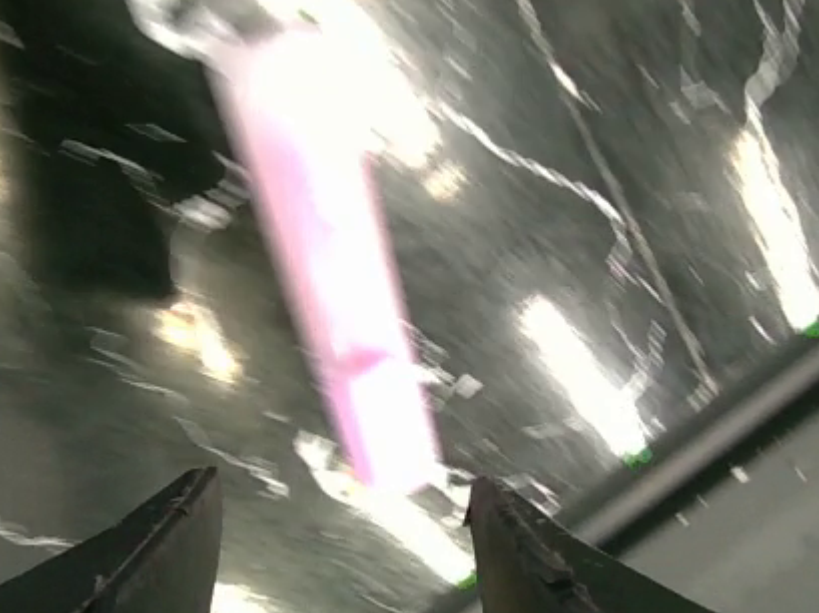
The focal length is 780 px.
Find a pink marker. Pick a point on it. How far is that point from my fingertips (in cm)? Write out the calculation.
Where the fingertips would meet: at (347, 483), depth ≈ 14.9 cm
Pink marker: at (289, 105), depth ≈ 14.8 cm
Forward = object depth − fingertip depth = 14.8 − 14.9 = -0.1 cm
Right of the fingertips ≈ -1.1 cm
Down from the fingertips ≈ -7.2 cm
Straight-line distance = √(forward² + right² + down²) = √((-0.1)² + (-1.1)² + (-7.2)²) = 7.3 cm
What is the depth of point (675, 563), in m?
0.282
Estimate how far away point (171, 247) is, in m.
0.169
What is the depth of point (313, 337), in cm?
17.8
